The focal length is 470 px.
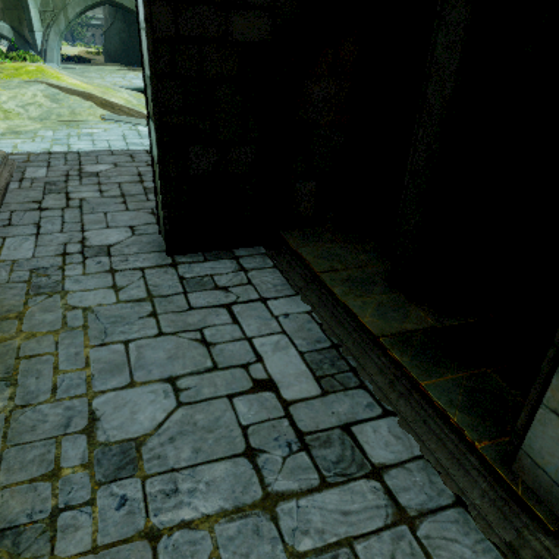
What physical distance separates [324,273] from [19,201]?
6.49 m

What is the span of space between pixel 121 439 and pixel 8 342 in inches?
84.9

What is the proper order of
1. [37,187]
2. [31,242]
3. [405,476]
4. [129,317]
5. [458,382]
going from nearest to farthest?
[405,476], [458,382], [129,317], [31,242], [37,187]

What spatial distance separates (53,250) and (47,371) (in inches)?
125

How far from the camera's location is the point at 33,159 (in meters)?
12.0

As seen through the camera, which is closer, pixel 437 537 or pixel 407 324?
pixel 437 537

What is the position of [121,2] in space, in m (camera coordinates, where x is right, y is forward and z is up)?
(-9.99, 31.20, 17.18)

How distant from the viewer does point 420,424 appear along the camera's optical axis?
4256mm

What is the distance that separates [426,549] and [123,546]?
216cm

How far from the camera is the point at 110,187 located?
10.3 metres

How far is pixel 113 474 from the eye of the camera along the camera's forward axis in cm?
369

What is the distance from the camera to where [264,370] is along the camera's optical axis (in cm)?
498

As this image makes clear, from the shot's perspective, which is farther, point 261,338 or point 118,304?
point 118,304

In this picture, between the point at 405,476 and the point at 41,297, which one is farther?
the point at 41,297

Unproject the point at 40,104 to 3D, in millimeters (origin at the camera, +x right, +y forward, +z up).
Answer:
(-8339, 16914, 5953)

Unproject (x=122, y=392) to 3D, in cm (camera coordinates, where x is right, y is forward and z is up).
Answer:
(-156, 456, -114)

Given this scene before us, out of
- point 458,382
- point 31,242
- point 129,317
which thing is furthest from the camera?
point 31,242

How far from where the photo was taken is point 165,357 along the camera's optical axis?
5.09 m

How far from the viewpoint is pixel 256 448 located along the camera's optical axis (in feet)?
13.1

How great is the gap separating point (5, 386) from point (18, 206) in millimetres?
5549

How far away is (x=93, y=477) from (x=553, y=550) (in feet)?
11.3

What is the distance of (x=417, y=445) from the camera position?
4.11 metres

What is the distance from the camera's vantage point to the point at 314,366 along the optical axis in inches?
199
